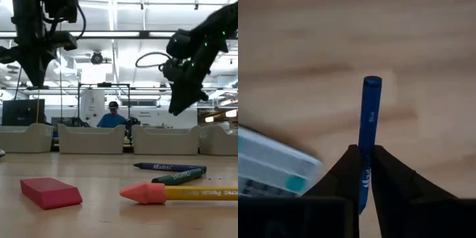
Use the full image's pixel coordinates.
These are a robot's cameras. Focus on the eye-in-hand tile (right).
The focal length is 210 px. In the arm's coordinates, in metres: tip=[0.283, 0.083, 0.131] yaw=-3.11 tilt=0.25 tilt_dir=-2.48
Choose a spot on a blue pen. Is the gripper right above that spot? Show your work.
Blue pen: at (367, 125)
Spot straight below the gripper: (333, 112)
Error right in the image ≈ -0.004 m
Error up in the image ≈ 0.020 m, ignoring height (the point only appears below the landing spot because of the viewpoint)
Image right, in the arm's axes = (cos(yaw), sin(yaw)) = (cos(-3.11), sin(-3.11)) = (-1.000, -0.032)
Image up, in the arm's axes = (-sin(yaw), cos(yaw)) = (0.032, -1.000)
Move = error right · image right + error up · image up = -0.004 · (-1.000, -0.032) + 0.020 · (0.032, -1.000) = (0.005, -0.020) m
New position = tip + move = (0.283, 0.083) + (0.005, -0.020) = (0.288, 0.063) m
Distance to move = √(0.005² + (-0.020)²) = 0.021 m
Lined up (within 0.02 m)? 0.021 ≥ 0.02, so no
